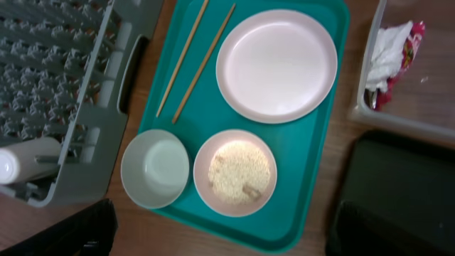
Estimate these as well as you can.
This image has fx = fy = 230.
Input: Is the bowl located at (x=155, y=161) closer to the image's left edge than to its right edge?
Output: Yes.
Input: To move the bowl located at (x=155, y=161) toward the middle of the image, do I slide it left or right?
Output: Right.
